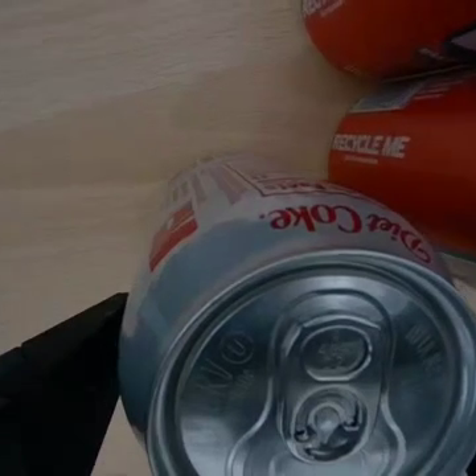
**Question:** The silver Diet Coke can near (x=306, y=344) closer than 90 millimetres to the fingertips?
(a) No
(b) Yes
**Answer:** (b) Yes

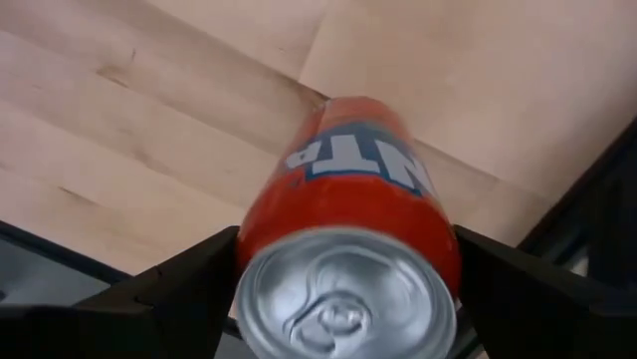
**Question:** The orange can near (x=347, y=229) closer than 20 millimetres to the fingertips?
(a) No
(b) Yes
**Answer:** (a) No

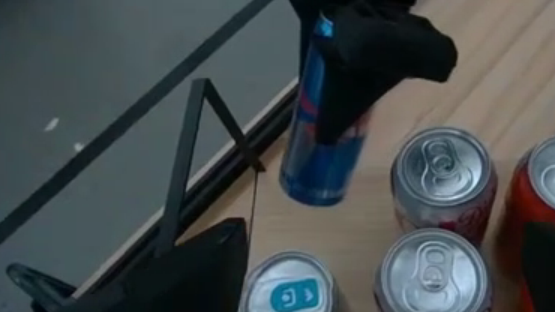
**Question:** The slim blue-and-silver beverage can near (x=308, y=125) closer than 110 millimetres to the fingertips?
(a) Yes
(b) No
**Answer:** (b) No

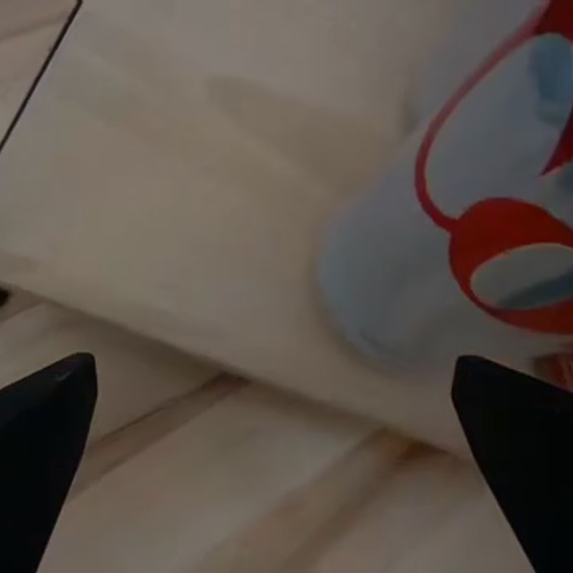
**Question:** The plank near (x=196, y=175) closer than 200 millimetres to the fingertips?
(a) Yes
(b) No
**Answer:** (a) Yes

